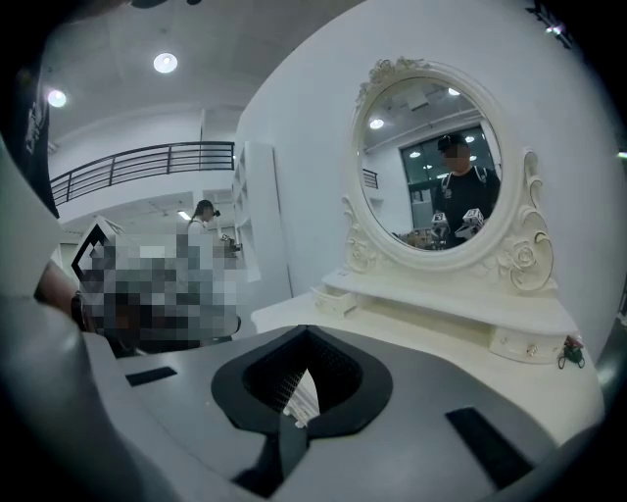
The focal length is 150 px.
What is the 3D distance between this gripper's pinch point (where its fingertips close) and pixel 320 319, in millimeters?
405

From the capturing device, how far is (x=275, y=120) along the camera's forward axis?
1.073 meters

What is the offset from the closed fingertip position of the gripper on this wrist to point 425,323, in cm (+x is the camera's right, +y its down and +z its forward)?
(32.8, 15.1, 22.8)

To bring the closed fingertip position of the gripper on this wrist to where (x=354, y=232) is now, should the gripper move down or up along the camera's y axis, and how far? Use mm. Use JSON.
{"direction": "up", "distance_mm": 126}

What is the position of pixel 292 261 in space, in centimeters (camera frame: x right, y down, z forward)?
(-15.8, 8.0, 116.2)

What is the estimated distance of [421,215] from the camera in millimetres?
392

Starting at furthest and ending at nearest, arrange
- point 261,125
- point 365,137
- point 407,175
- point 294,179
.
point 261,125 → point 294,179 → point 365,137 → point 407,175

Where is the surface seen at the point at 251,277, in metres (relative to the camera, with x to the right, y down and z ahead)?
(-0.510, 0.224, 1.175)

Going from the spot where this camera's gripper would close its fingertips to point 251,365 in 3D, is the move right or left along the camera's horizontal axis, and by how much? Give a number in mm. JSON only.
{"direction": "left", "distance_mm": 19}

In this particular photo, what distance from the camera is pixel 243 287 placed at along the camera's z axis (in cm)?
105.9

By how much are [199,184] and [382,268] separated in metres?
3.698

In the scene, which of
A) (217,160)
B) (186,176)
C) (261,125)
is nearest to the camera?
(261,125)

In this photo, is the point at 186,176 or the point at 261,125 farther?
the point at 186,176

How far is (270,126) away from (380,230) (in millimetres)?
1470

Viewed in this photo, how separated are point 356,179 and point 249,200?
0.863 metres

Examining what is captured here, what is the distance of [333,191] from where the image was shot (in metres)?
0.678

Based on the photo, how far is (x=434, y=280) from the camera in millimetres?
348

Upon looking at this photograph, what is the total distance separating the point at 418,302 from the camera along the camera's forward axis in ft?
1.000

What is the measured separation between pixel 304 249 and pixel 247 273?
68.5 cm

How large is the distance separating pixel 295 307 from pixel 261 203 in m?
0.880

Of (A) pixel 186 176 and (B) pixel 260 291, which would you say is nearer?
(B) pixel 260 291

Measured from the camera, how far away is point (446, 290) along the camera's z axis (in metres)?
0.313

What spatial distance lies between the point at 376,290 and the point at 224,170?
383.9cm

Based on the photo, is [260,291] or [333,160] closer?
[333,160]

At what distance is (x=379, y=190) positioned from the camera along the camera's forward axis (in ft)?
1.604

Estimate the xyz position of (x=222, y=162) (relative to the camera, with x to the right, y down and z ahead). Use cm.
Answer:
(-214.5, -213.5, 292.2)

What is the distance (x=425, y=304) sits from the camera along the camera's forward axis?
290 mm
